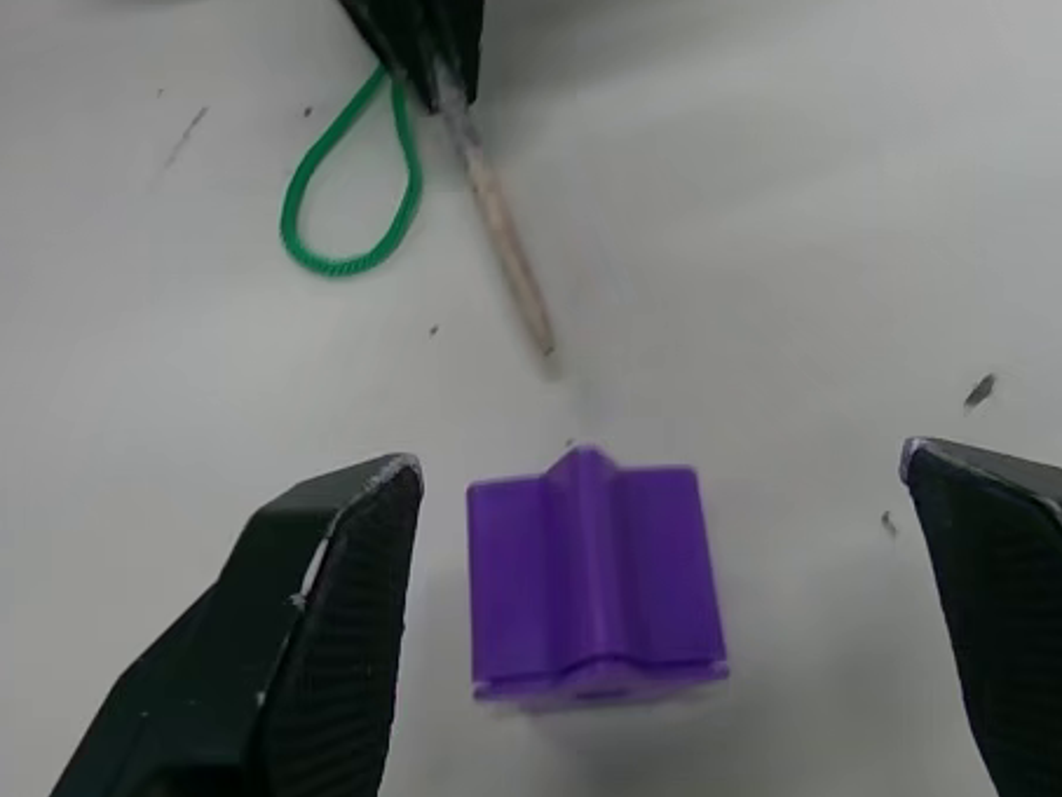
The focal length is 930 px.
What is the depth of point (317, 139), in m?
0.177
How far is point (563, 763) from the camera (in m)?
0.129
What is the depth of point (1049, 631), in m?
0.073
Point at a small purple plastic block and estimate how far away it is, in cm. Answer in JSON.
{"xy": [589, 563], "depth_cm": 11.1}
